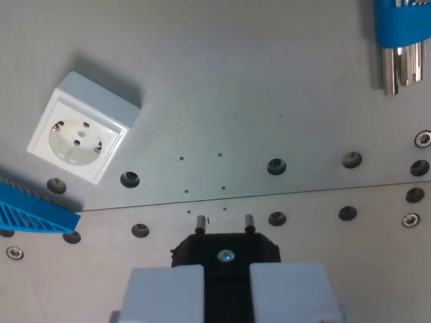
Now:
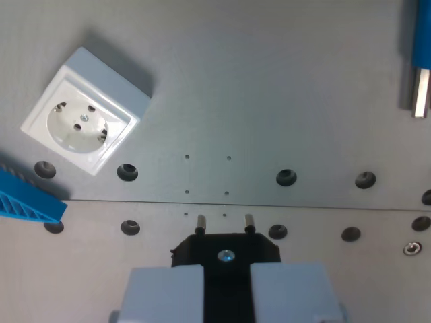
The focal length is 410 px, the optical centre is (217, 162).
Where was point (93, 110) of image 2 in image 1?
[88, 125]
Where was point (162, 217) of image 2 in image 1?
[168, 217]
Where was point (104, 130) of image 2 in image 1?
[100, 142]
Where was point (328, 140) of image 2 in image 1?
[309, 126]
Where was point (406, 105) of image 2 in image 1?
[377, 84]
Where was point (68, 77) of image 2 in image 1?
[61, 98]
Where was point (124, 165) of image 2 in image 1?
[127, 173]
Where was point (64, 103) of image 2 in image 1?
[62, 123]
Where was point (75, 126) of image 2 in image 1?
[75, 141]
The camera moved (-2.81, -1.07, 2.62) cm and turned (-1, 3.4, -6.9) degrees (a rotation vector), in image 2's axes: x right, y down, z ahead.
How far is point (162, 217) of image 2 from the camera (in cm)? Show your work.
Same point in image 1: (168, 217)
Lens distortion: small
Corrected for the turn = (168, 217) rotated by (1, -3.4, 6.9) degrees = (137, 202)
Shift in x = 137 - 162 = -25 px
Pixels from centre = 137 - 217 = -80 px
Depth = (focal length · move right - pixels from centre · move ahead) / shift = (410 · (-2.81) - (-80) · 2.62) / (-25) = (-1152.1 - (-209.6)) / (-25) = -942.5 / (-25) = 37.7 cm
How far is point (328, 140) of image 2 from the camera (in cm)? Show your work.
Same point in image 1: (309, 126)
Lens distortion: small
Corrected for the turn = (309, 126) rotated by (1, -3.4, 6.9) degrees = (288, 129)
Shift in x = 288 - 328 = -40 px
Pixels from centre = 288 - 217 = 71 px
Depth = (focal length · move right - pixels from centre · move ahead) / shift = (410 · (-2.81) - 71 · 2.62) / (-40) = (-1152.1 - 186.02) / (-40) = -1338.12 / (-40) = 33.5 cm
